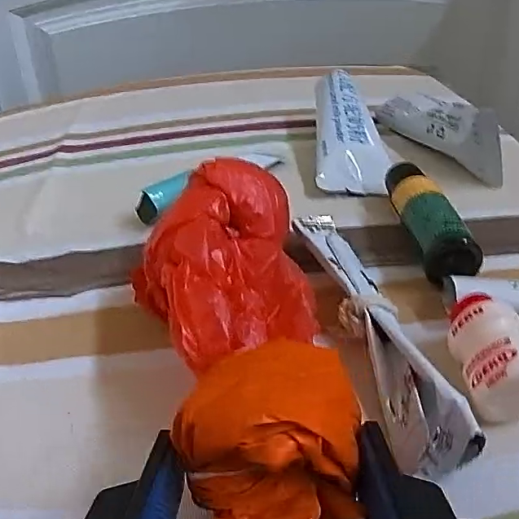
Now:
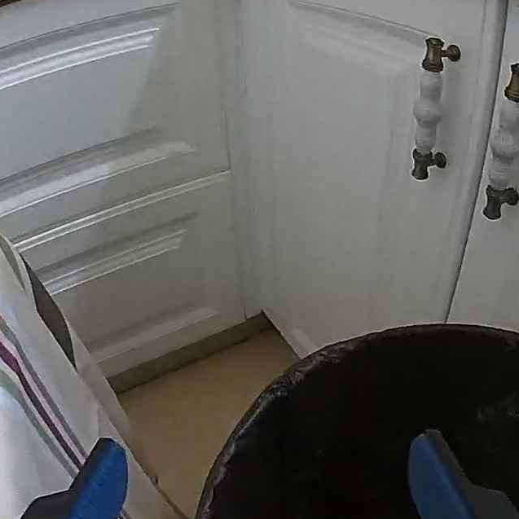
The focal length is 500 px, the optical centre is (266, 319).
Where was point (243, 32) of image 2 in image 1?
[508, 12]
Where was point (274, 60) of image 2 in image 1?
out of view
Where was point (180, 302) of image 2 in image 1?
hidden
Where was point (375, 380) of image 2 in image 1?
out of view
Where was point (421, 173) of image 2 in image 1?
out of view
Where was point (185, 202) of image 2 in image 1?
hidden
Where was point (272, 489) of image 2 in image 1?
out of view
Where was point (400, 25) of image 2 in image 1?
out of view
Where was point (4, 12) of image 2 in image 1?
out of view
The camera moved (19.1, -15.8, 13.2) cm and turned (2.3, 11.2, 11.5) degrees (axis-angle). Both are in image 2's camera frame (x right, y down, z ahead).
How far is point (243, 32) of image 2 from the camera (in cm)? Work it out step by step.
Same point in image 1: (508, 12)
Lens distortion: too large to triangulate
Estimated depth ~ 58.3 cm
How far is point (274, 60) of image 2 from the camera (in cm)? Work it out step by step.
Same point in image 1: out of view, so can't triangulate
Estimated depth ~ 54.9 cm
